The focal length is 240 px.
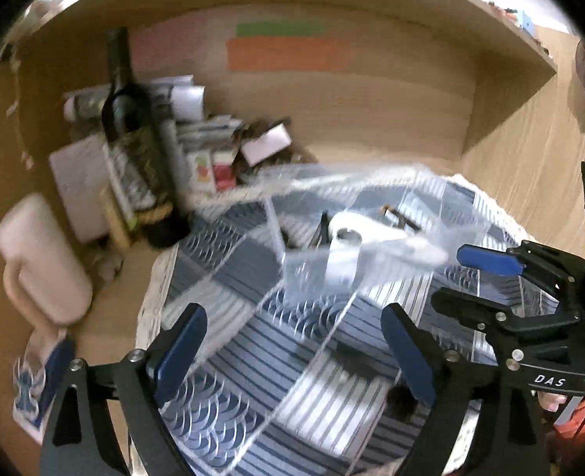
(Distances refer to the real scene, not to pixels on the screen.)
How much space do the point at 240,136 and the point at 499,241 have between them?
458 mm

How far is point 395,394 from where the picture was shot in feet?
0.504

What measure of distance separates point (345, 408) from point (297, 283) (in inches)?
4.51

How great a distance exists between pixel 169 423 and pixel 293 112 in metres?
0.454

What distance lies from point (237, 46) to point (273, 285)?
1.204 ft

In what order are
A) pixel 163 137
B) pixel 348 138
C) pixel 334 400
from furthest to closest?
pixel 348 138, pixel 163 137, pixel 334 400

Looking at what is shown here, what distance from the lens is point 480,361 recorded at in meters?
0.160

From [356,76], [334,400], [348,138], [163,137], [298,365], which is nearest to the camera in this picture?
[334,400]

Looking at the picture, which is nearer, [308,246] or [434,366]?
[434,366]

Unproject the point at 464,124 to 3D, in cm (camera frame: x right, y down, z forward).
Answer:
(39.8, -26.6, 40.3)

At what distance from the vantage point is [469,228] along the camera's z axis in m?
0.210

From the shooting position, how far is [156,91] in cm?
21.5

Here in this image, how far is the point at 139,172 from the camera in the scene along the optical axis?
218mm

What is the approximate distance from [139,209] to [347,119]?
373 mm

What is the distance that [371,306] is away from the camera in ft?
0.737

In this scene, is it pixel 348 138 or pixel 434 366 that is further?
pixel 348 138

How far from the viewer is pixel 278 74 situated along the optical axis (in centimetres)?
33.0

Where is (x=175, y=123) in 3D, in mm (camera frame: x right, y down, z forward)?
(-159, -156, 271)

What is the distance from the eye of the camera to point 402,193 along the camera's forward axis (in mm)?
381

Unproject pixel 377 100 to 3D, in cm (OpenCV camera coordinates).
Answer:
(15.9, -25.7, 37.5)

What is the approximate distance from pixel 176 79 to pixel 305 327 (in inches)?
12.18

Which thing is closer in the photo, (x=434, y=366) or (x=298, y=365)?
(x=434, y=366)

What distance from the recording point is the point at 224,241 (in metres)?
0.291
